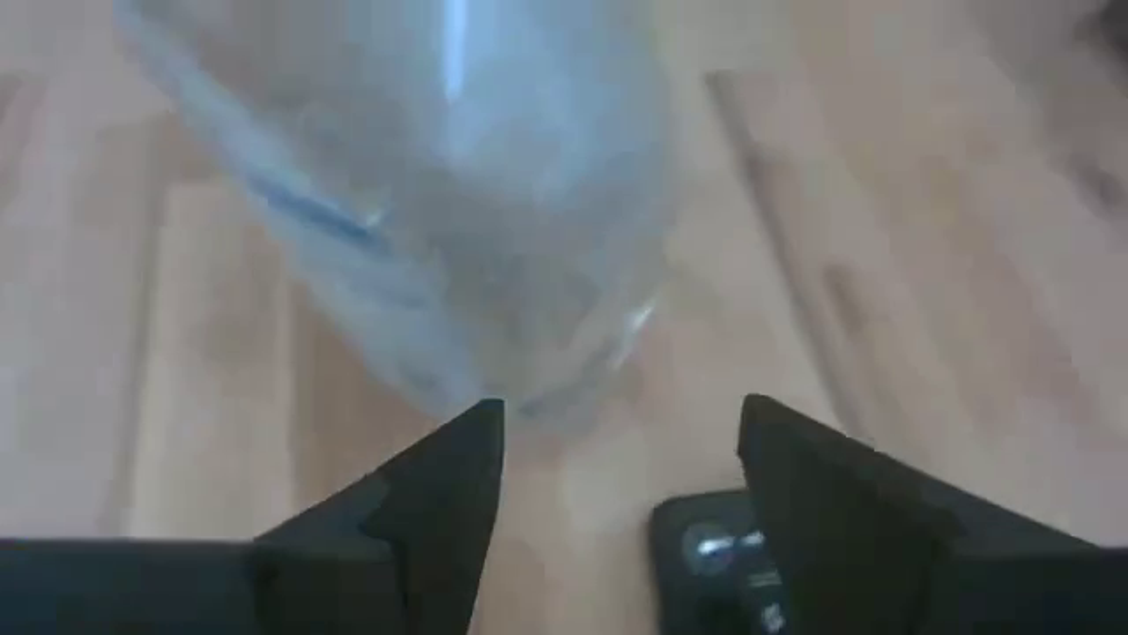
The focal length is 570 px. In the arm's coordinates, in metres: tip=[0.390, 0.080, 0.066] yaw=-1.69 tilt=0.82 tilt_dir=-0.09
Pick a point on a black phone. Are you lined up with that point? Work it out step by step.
Black phone: at (723, 556)
Spot straight below the gripper: (606, 487)
Offset right in the picture ≈ 0.033 m
Offset up in the picture ≈ -0.020 m
Picture right, in the arm's axes = (cos(yaw), sin(yaw)) = (cos(-1.69), sin(-1.69)) = (-0.119, -0.993)
Picture up, in the arm's axes = (-sin(yaw), cos(yaw)) = (0.993, -0.119)
Move = offset right × picture right + offset up × picture up = 0.033 × (-0.119, -0.993) + (-0.020) × (0.993, -0.119) = (-0.024, -0.030) m
Goal = tip + move = (0.390, 0.080) + (-0.024, -0.030) = (0.366, 0.050) m
Length of the move = √((-0.024)² + (-0.030)²) = 0.038 m
Lined up (within 0.02 m)? 0.038 ≥ 0.02, so no
